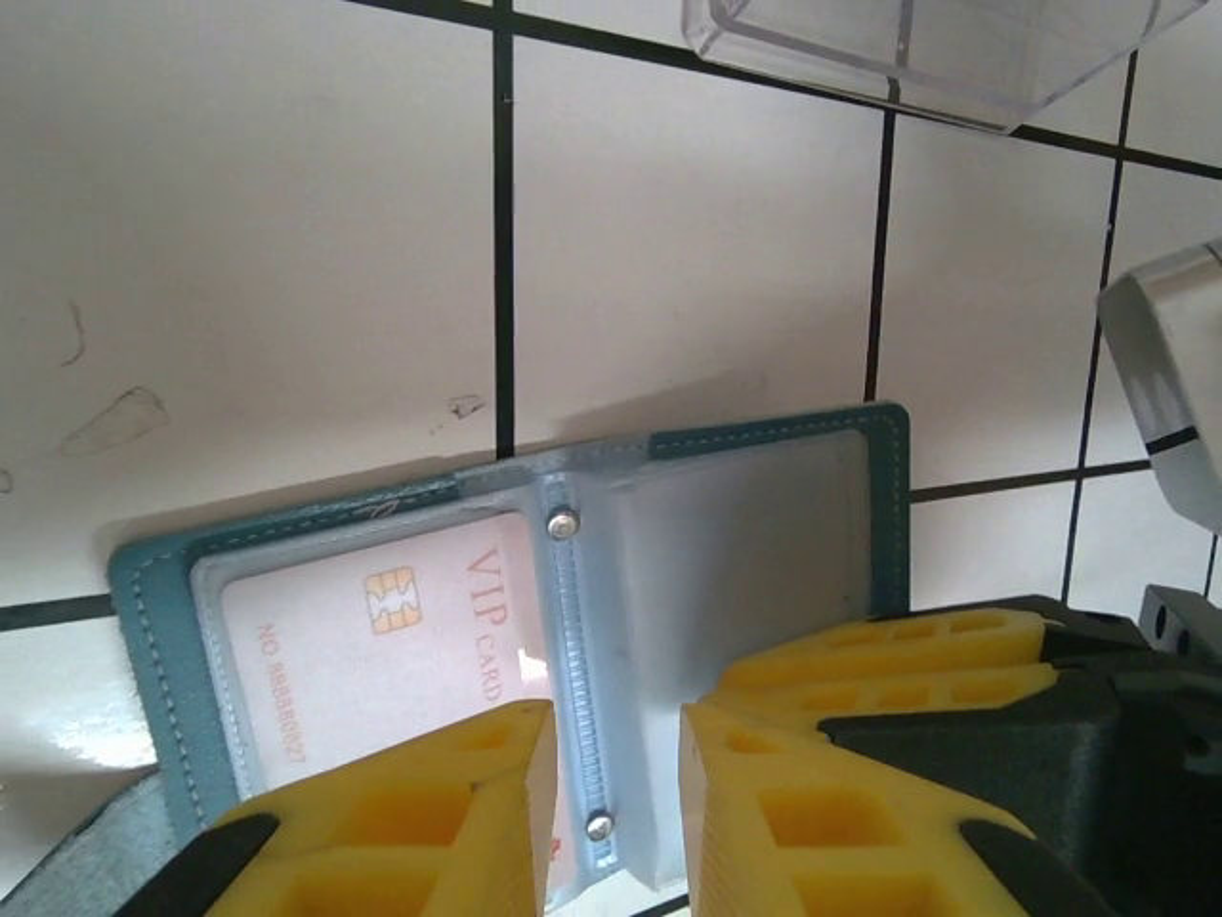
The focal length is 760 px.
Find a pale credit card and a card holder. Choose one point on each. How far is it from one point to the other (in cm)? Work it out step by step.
Pale credit card: pixel (371, 648), depth: about 13.8 cm
Card holder: pixel (680, 553), depth: about 14.8 cm
Difference across the image: about 6.0 cm
Depth difference = 14.8 - 13.8 = 1.0 cm
Distance = sqrt(difference across the image^2 + depth difference^2) = sqrt(6.0^2 + 1.0^2) = 6.1 cm
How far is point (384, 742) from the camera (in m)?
0.141
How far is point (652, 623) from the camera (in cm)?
14.8
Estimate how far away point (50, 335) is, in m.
0.113
